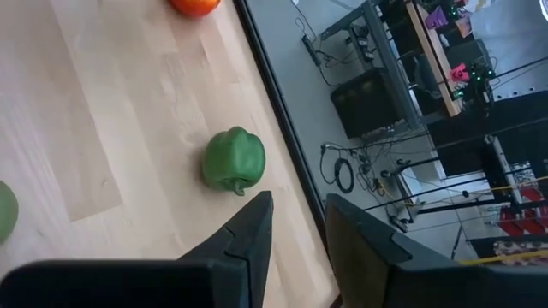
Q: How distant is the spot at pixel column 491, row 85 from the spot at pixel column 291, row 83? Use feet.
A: 6.3
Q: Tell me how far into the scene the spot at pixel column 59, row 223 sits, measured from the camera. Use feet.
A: 0.8
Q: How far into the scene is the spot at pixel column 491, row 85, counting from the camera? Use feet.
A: 8.3
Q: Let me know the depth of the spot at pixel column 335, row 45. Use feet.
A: 9.7
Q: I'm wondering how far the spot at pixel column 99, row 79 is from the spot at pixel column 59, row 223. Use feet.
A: 0.5
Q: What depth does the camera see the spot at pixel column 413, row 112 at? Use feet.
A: 7.7
